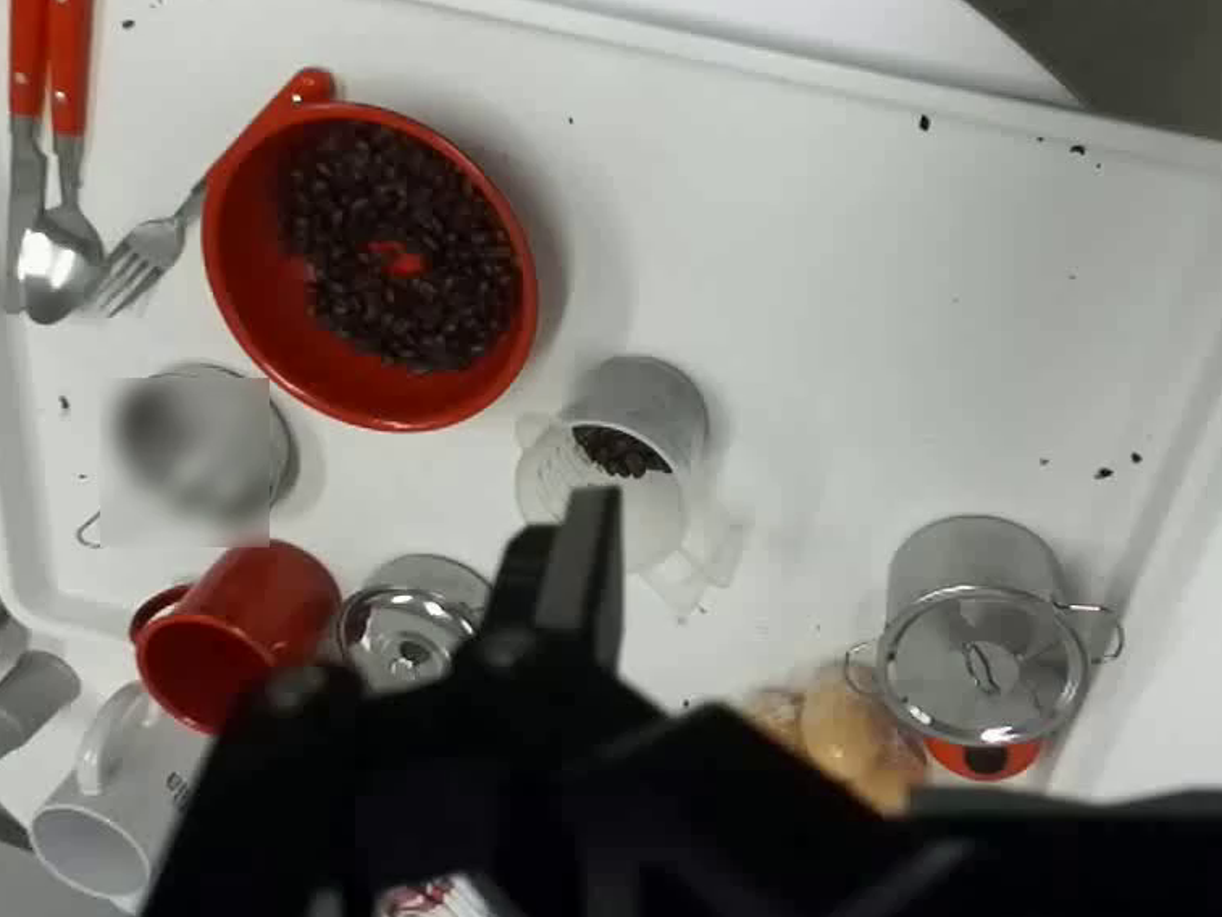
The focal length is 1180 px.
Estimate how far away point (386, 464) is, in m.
0.659
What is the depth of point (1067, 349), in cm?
56.4
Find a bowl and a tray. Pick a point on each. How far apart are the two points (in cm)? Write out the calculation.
Bowl: at (331, 378), depth ≈ 60.4 cm
Tray: at (780, 218), depth ≈ 56.0 cm
Offset across the image ≈ 23.9 cm
Depth offset = 60.4 - 56.0 = 4.4 cm
Straight-line distance = √(offset across the image² + depth offset²) = √(23.9² + 4.4²) = 24.3 cm
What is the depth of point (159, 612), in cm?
70.1
